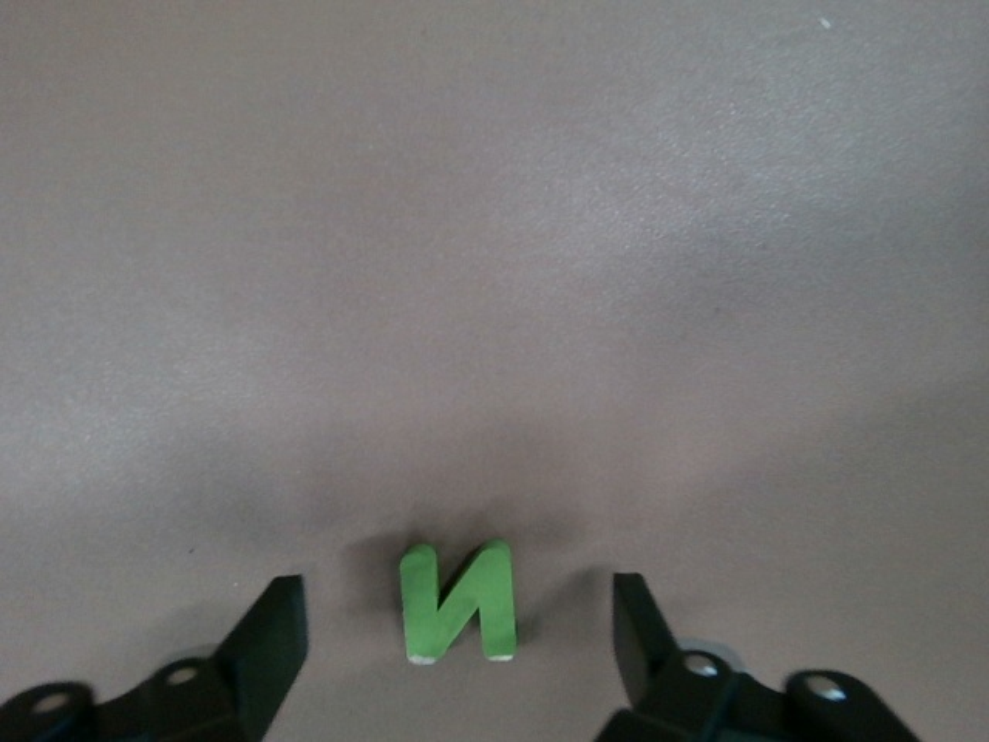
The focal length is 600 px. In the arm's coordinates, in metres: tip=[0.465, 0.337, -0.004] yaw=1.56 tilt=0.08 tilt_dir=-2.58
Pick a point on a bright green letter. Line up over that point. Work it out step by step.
Bright green letter: at (482, 591)
Where the gripper would land: (458, 591)
Offset right in the image ≈ 0.007 m
Offset up in the image ≈ 0.003 m
Image right, in the arm's axes = (cos(yaw), sin(yaw)) = (cos(1.56), sin(1.56)) = (0.011, 1.000)
Image up, in the arm's axes = (-sin(yaw), cos(yaw)) = (-1.000, 0.011)
Move = offset right * image right + offset up * image up = 0.007 * (0.011, 1.000) + 0.003 * (-1.000, 0.011) = (-0.003, 0.007) m
New position = tip + move = (0.465, 0.337) + (-0.003, 0.007) = (0.462, 0.344) m
Length of the move = sqrt((-0.003)^2 + 0.007^2) = 0.008 m
Lined up before the move (within 0.02 m)? 0.008 < 0.02, so yes
